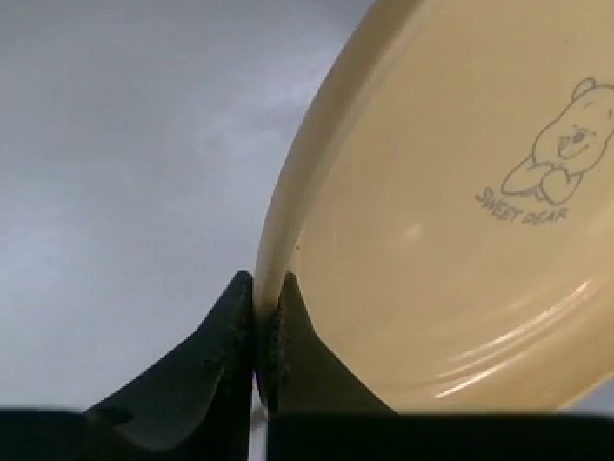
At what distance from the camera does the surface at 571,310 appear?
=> 22.9 centimeters.
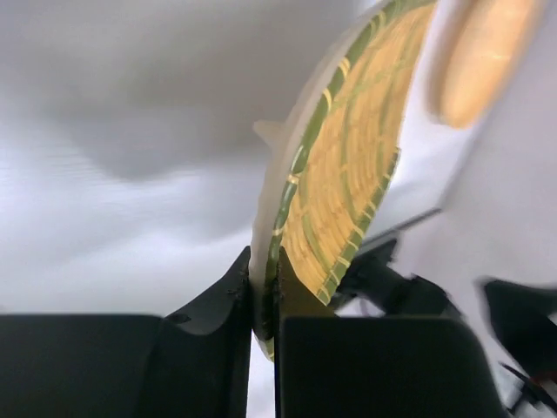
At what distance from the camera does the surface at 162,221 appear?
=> 22.9 centimeters.
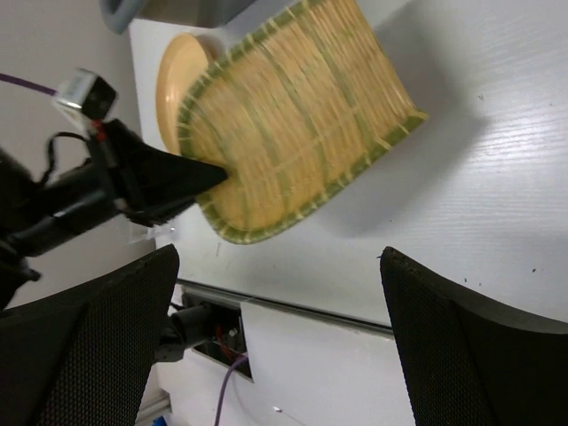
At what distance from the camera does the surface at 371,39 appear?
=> 25.0 centimeters.
